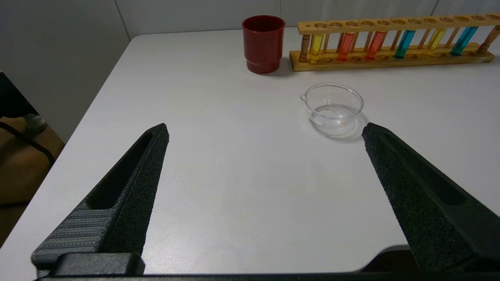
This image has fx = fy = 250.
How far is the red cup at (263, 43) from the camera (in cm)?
50.0
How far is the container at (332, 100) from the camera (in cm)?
41.8
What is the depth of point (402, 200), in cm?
9.2
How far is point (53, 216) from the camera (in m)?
0.305
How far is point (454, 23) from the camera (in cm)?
44.9
